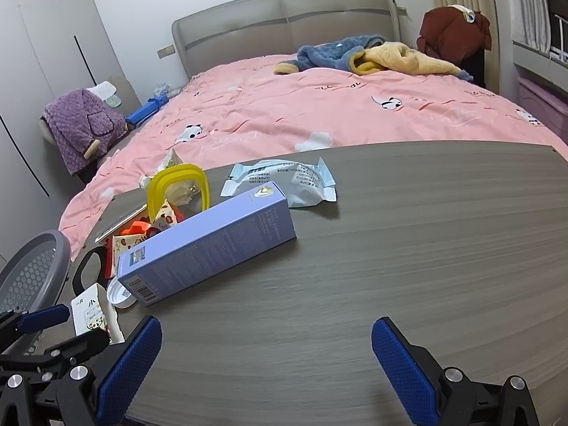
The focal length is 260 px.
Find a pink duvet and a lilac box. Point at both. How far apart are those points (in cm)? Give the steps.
Pink duvet: pixel (239, 111), depth ~ 70.2 cm
Lilac box: pixel (253, 222), depth ~ 20.2 cm
Gap across the image ~ 38.1 cm
Depth gap = 70.2 - 20.2 = 50.0 cm
Straight-line distance = sqrt(gap across the image**2 + depth gap**2) = sqrt(38.1**2 + 50.0**2) = 62.9 cm
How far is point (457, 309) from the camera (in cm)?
14.6
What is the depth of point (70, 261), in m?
0.305
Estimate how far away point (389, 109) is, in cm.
51.4
